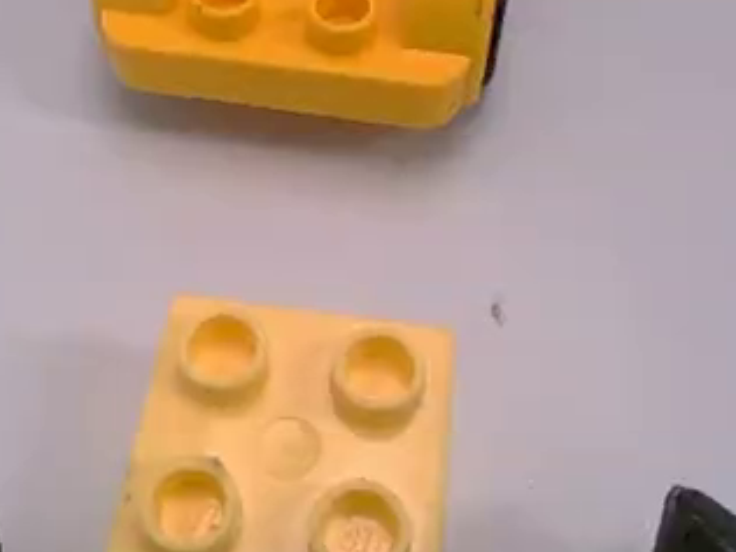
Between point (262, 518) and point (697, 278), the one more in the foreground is point (262, 518).
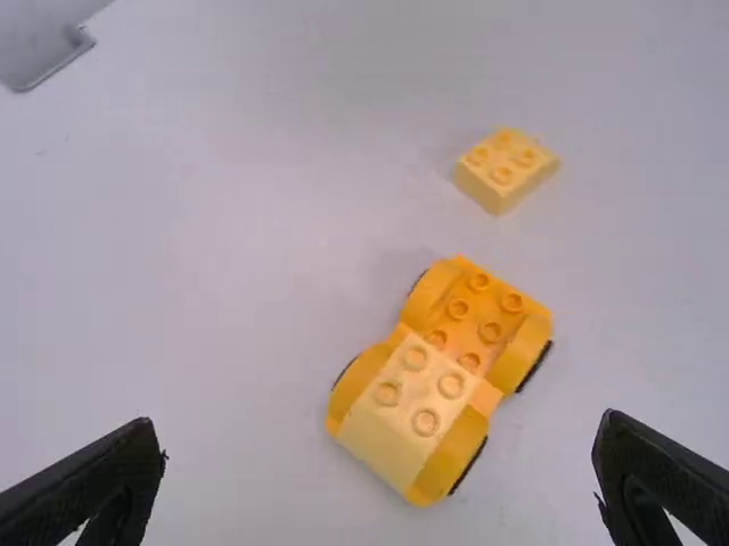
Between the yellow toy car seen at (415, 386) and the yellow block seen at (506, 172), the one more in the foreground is the yellow toy car.
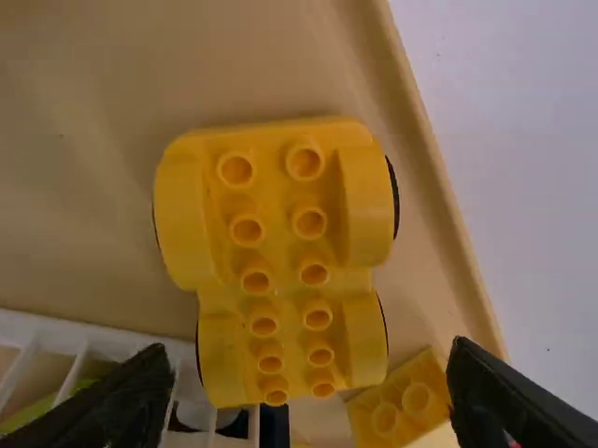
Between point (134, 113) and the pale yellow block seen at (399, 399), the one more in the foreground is point (134, 113).
